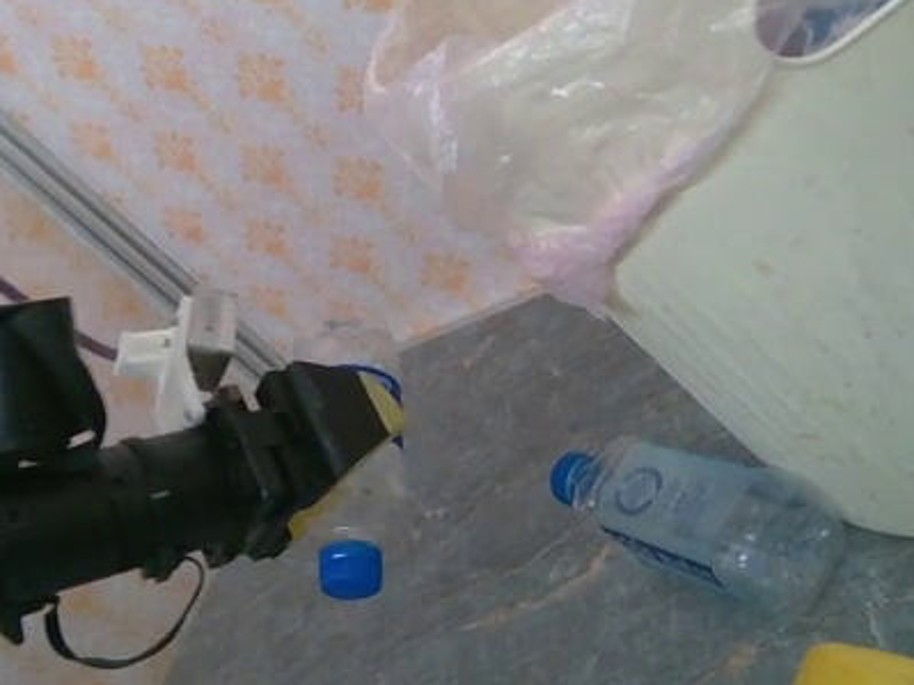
Operator: Estimate the physical length of the bottle at (745, 530) from the picture.
A) 317 mm B) 153 mm C) 1353 mm D) 654 mm
Robot: B)
Operator: What's the camera's distance to the bottle at (745, 530)?
A) 222 mm B) 395 mm C) 702 mm
Robot: B)
Operator: What's the distance from my viewpoint to the blue cap at (347, 562)?
A) 421 mm B) 812 mm
Robot: A)
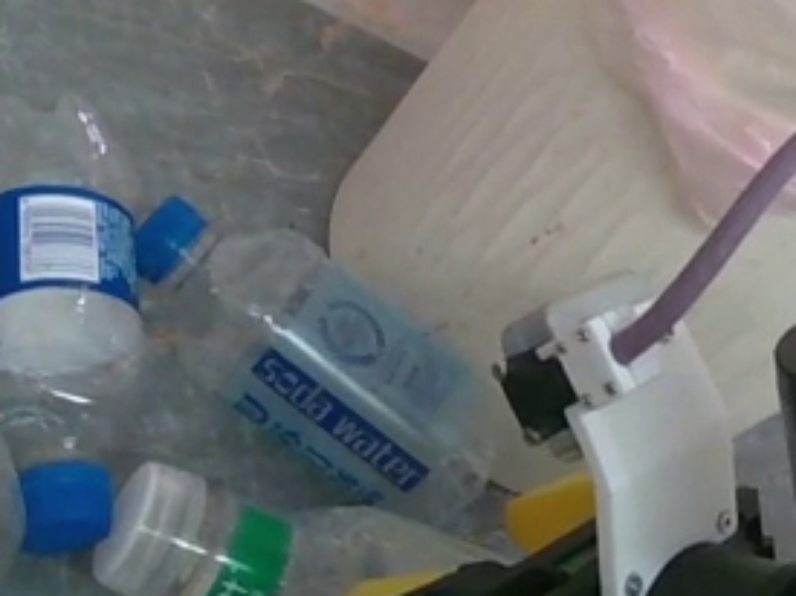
Operator: Estimate the physical length of the blue-labelled bottle at (276, 331) from the picture.
A) 159 mm B) 105 mm
Robot: A)
Operator: What's the camera's distance to the blue-labelled bottle at (276, 331)?
A) 895 mm B) 411 mm C) 189 mm D) 87 mm
Robot: B)
